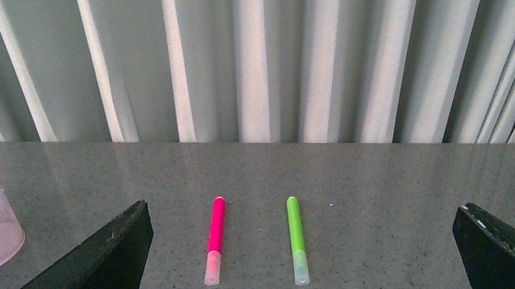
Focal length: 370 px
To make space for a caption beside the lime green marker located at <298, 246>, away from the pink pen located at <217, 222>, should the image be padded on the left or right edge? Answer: Right.
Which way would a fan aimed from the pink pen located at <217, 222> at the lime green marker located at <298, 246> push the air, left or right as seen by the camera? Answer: Right.
